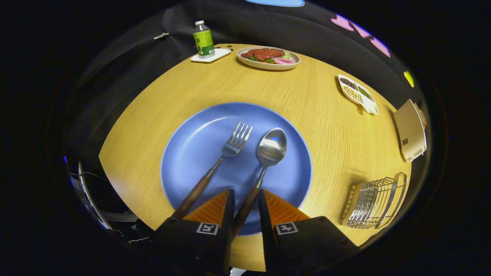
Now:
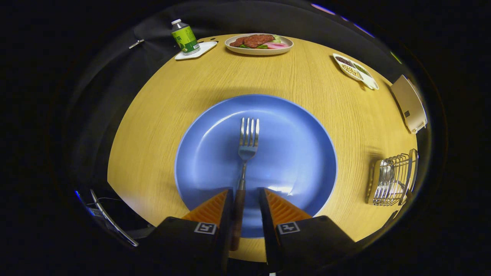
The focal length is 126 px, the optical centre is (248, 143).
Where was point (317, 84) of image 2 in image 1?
[311, 102]
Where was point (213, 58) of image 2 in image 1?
[223, 65]
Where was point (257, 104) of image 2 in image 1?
[248, 112]
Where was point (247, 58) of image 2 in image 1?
[253, 70]
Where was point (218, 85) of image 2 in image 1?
[220, 91]
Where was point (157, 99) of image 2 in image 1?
[164, 93]
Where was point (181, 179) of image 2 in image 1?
[166, 167]
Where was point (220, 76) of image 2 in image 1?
[224, 83]
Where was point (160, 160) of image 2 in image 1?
[153, 148]
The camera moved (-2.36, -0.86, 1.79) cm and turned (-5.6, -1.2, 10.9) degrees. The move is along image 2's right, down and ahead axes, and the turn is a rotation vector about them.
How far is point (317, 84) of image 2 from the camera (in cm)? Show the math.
In image 1: (311, 102)
Lens distortion: too large to triangulate
Depth: about 20.3 cm
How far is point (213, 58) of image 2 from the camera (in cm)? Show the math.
In image 1: (223, 65)
Lens distortion: too large to triangulate
Depth: about 26.0 cm
